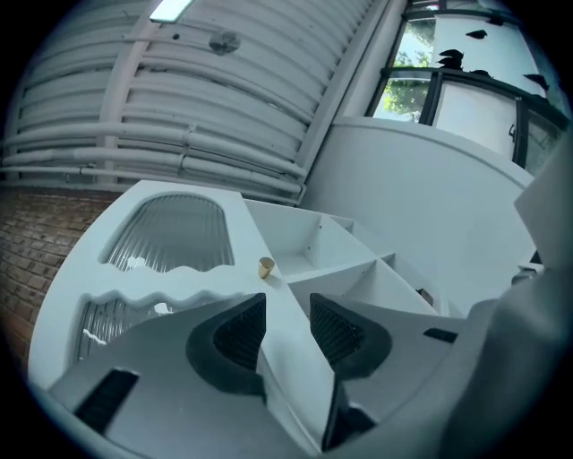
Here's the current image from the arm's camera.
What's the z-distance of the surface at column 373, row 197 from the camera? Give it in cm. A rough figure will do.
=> Around 85 centimetres.
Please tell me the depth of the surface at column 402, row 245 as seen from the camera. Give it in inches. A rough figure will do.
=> Around 26 inches.
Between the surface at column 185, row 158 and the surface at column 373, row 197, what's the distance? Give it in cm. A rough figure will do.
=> Around 129 centimetres.
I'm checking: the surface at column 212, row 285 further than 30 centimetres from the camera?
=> No.
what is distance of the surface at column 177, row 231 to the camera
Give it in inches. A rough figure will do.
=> Around 8 inches.
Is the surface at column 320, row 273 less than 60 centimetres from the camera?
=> Yes.
